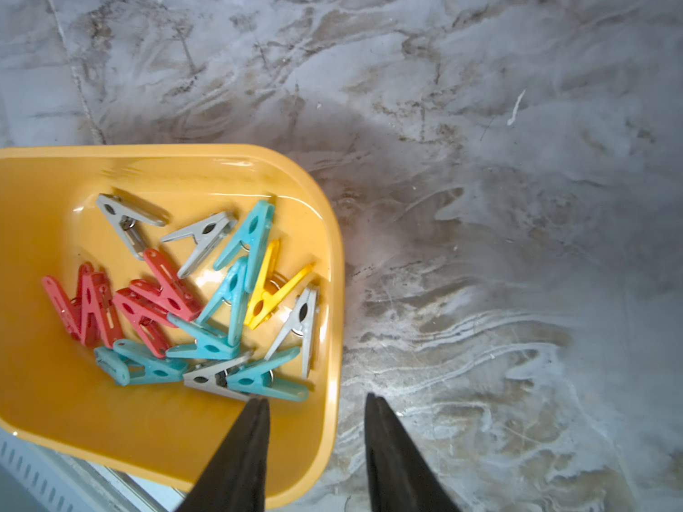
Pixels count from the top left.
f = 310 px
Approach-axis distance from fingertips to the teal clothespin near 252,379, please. Approx. 8.1 centimeters.
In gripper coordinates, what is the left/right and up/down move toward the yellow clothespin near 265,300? 3.5 centimeters left / 3.3 centimeters down.
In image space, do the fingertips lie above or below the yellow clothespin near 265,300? Below.
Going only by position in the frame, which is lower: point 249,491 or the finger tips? Point 249,491.
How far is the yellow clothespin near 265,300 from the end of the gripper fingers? Approx. 10.9 centimeters.
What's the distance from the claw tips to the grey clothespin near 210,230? Approx. 14.6 centimeters.
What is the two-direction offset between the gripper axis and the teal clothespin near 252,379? 4.5 centimeters left / 8.2 centimeters down.
